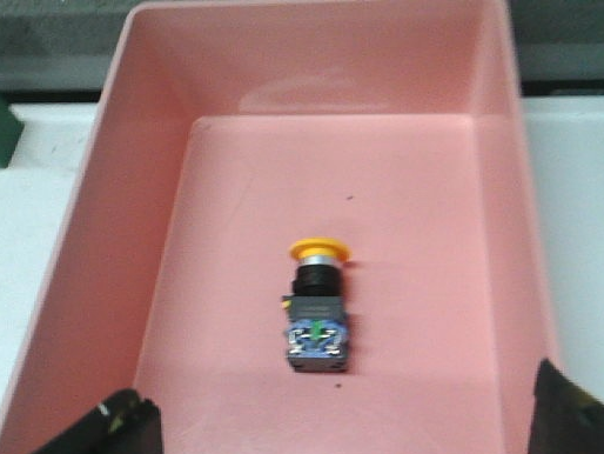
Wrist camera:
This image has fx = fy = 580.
To aim at the pink bin @ 510,154, where should the TCP go, across and up or down, in m? Count right and up as positive.
0.094, 0.018
Compute the lateral displacement of the button @ 316,311 from the center of the fingertips. I need it in m. Count right as positive.
-0.012
What's the approach-axis offset to the button @ 316,311 from the fingertips, in m?
0.204
would 0.4 metres of forward travel leave the gripper short of the pink bin @ 510,154
(yes/no)
no
